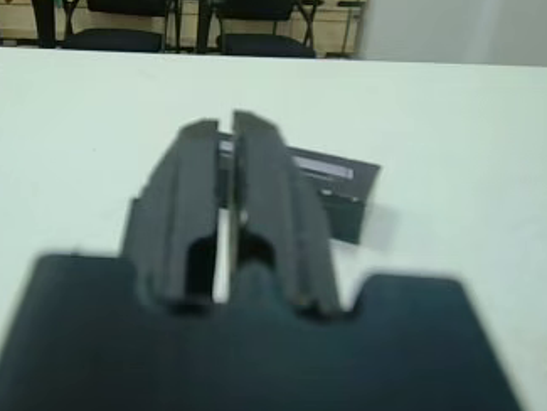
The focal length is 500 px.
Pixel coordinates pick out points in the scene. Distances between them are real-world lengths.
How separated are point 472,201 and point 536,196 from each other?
5.1 cm

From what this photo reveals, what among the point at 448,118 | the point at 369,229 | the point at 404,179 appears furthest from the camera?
the point at 448,118

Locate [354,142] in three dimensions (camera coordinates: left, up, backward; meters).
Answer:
(-0.065, 0.052, -0.410)

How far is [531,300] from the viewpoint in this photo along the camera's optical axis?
24.1cm

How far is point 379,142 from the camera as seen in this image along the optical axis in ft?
1.362

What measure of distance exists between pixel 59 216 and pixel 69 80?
0.313m

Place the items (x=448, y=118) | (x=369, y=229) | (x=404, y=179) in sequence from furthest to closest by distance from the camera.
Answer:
(x=448, y=118) > (x=404, y=179) > (x=369, y=229)

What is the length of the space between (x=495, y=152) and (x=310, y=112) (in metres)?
0.162

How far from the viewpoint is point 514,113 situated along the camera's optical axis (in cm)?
53.2

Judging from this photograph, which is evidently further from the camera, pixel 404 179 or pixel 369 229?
pixel 404 179

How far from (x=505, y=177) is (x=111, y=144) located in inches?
11.31

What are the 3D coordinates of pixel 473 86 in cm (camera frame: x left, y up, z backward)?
(-24.6, 14.8, -63.4)

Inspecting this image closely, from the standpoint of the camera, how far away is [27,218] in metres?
0.258

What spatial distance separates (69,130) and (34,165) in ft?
0.241

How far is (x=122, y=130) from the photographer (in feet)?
1.285

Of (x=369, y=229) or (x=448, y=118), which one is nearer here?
(x=369, y=229)

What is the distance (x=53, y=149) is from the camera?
1.130ft

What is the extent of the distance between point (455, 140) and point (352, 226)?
8.58 inches

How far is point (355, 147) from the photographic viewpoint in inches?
15.79

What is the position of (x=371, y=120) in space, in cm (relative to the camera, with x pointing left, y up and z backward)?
(-9.1, 8.0, -47.2)

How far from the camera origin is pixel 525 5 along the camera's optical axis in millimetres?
2669

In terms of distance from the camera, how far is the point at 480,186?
0.352 metres
